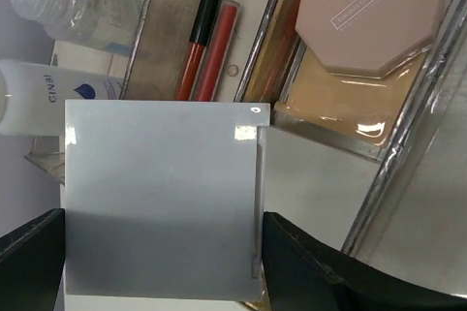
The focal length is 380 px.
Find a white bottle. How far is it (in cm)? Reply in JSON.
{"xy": [19, 97], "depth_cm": 20.3}
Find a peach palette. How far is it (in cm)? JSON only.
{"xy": [338, 115], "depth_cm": 21.8}
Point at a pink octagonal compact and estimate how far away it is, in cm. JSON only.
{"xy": [372, 0], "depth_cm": 17.8}
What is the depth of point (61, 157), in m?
0.31
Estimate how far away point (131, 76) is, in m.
0.24
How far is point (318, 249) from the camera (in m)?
0.10
